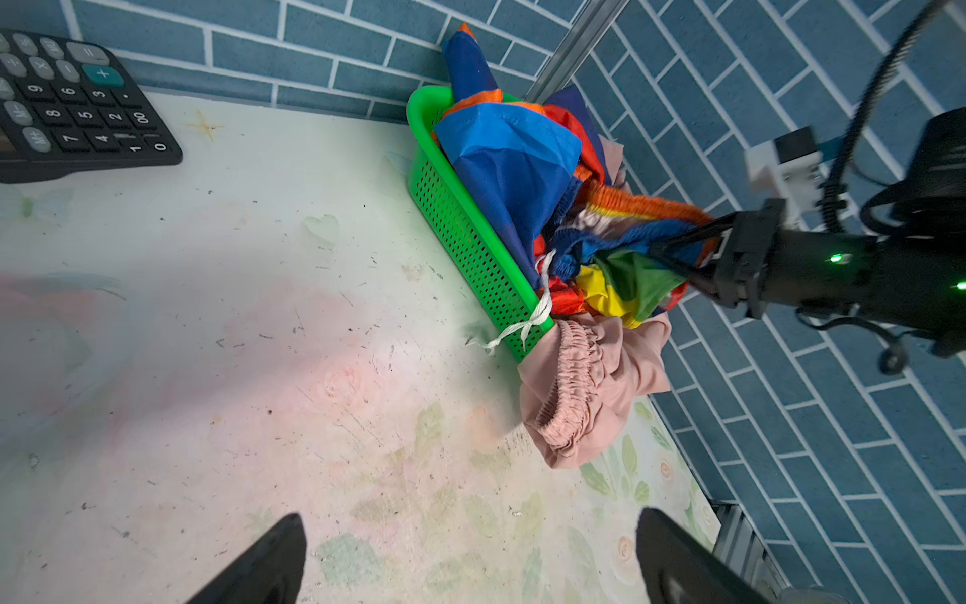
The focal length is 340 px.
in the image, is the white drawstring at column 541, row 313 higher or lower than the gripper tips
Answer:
In the image, the white drawstring at column 541, row 313 appears higher than the gripper tips.
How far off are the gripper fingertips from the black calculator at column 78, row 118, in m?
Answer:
0.379 m in a straight line.
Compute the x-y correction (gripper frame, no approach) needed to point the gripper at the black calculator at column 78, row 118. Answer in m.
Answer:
You'd move 0.283 m to the left and 0.106 m up.
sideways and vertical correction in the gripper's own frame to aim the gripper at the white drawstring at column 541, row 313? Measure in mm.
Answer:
To center the white drawstring at column 541, row 313 on the tool axis, the gripper moves 71 mm to the right and 45 mm down.
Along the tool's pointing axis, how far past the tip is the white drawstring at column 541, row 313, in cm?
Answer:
23.0 cm from the fingertips.
